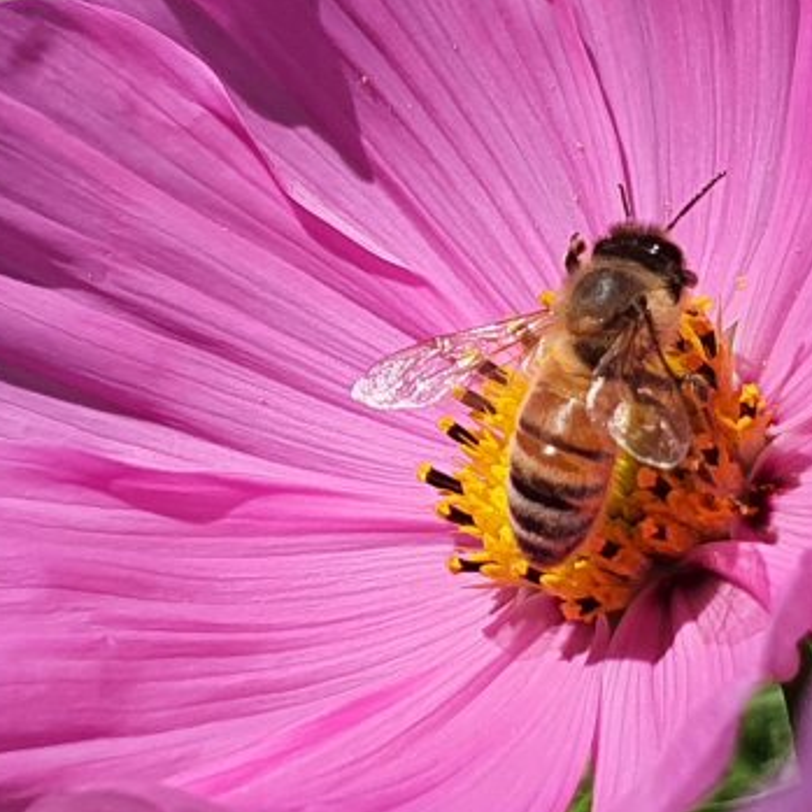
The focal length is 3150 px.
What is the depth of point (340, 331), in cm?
12.9
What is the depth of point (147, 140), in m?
0.13
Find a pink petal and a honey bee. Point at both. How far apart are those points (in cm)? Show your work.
Pink petal: at (173, 668), depth ≈ 11.7 cm
Honey bee: at (571, 380), depth ≈ 12.1 cm
Gap in the image plane ≈ 1.8 cm
Depth gap = 12.1 − 11.7 = 0.4 cm
Distance = √(gap in the image plane² + depth gap²) = √(1.8² + 0.4²) = 1.8 cm
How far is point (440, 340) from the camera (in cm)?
12.6
